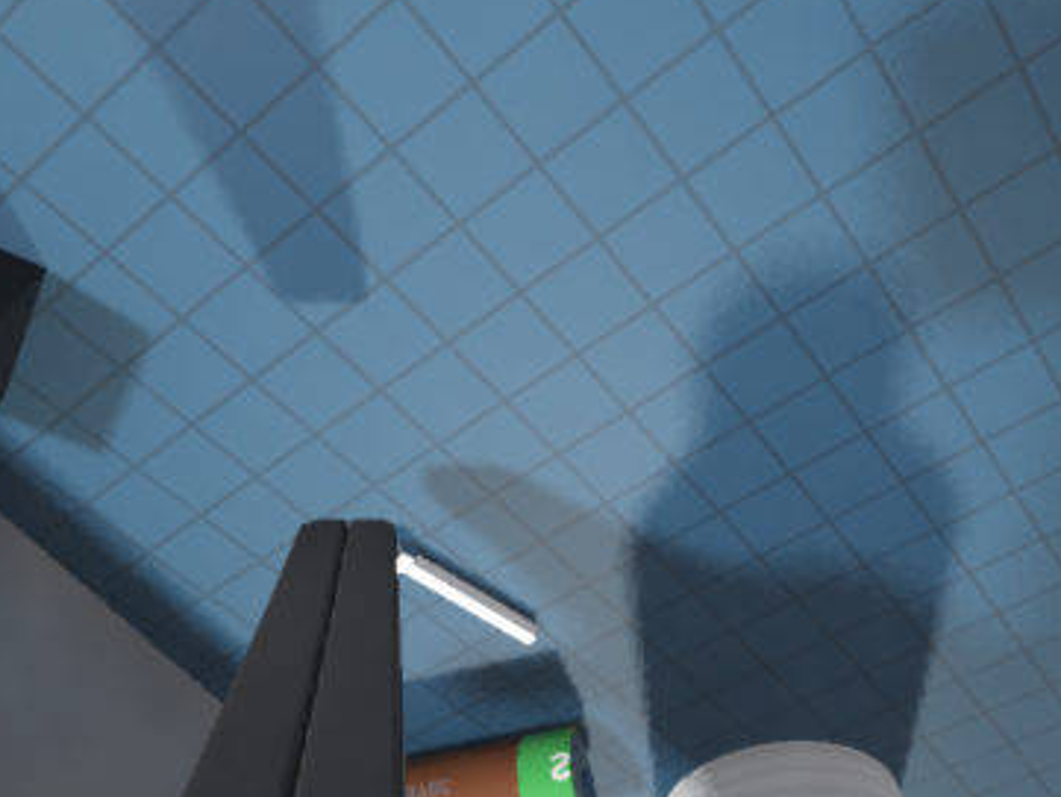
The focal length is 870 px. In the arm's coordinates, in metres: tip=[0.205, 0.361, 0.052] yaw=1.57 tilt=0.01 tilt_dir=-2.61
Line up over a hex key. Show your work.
Hex key: at (465, 592)
Where the gripper would land: (372, 422)
Offset right in the picture: about 0.015 m
Offset up in the picture: about -0.038 m
Picture right, in the arm's axes = (cos(yaw), sin(yaw)) = (cos(1.57), sin(1.57)) = (0.001, 1.000)
Picture up, in the arm's axes = (-sin(yaw), cos(yaw)) = (-1.000, 0.001)
Move = offset right * picture right + offset up * picture up = 0.015 * (0.001, 1.000) + (-0.038) * (-1.000, 0.001) = (0.038, 0.015) m
Goal = tip + move = (0.205, 0.361) + (0.038, 0.015) = (0.243, 0.376) m
Length of the move = sqrt(0.038^2 + 0.015^2) = 0.041 m
Lined up to begin with (within 0.02 m)? 0.041 >= 0.02, so no
